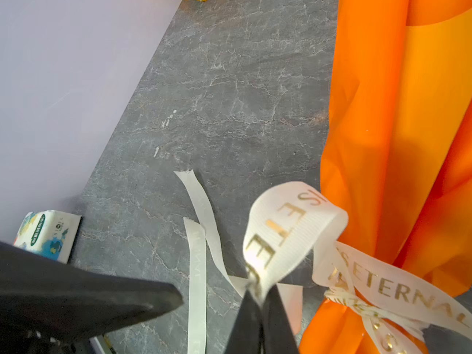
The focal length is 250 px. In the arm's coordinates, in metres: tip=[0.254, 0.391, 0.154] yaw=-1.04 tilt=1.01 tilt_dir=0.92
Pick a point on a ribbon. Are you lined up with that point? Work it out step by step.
Ribbon: at (289, 233)
Going straight down, the gripper lands at: (328, 287)
Offset right in the image ≈ 0.020 m (as if seen from straight overhead; perspective puts the point's pixel left of the landing spot)
Offset up in the image ≈ 0.018 m
Image right, in the arm's axes = (cos(yaw), sin(yaw)) = (cos(-1.04), sin(-1.04)) = (0.506, -0.862)
Image up, in the arm's axes = (-sin(yaw), cos(yaw)) = (0.862, 0.506)
Move = offset right * image right + offset up * image up = 0.020 * (0.506, -0.862) + 0.018 * (0.862, 0.506) = (0.026, -0.008) m
New position = tip + move = (0.254, 0.391) + (0.026, -0.008) = (0.280, 0.383) m
Length of the move = sqrt(0.026^2 + (-0.008)^2) = 0.027 m
Lined up (within 0.02 m)? 0.027 >= 0.02, so no
